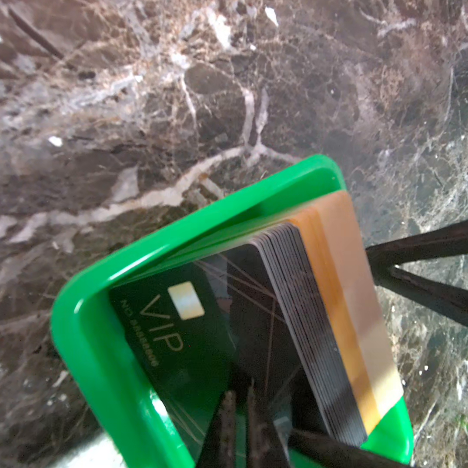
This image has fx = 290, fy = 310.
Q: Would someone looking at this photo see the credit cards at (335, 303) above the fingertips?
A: Yes.
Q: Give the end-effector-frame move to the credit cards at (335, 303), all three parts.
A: Right 33mm, up 27mm and forward 15mm.
